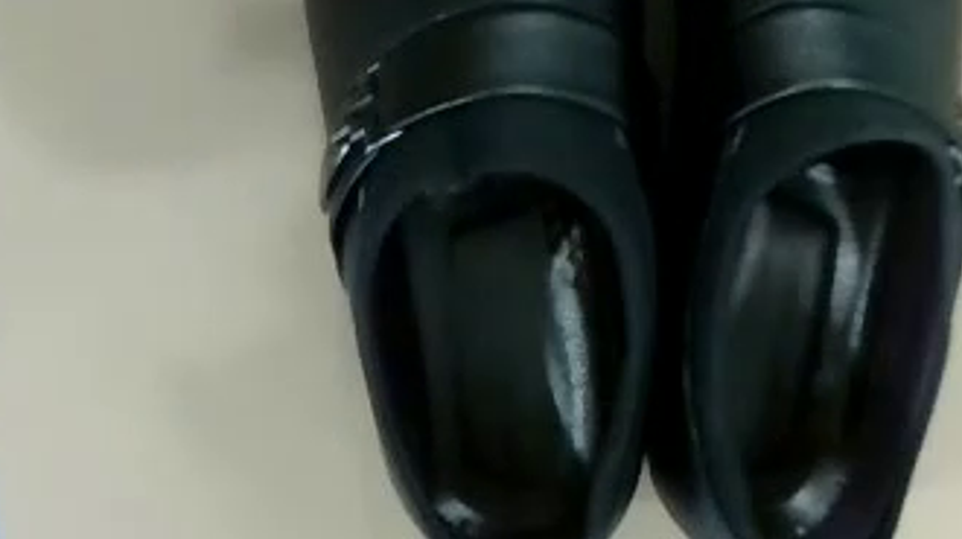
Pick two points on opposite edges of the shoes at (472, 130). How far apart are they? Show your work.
Real span ≈ 7.3 cm
Endpoints: (328, 139), (648, 120)
Span in pixels = sqrt((648 - 328)^2 + (139 - 120)^2) = 321 px
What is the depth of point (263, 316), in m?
0.331
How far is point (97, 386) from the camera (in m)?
0.348
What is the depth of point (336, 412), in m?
0.338
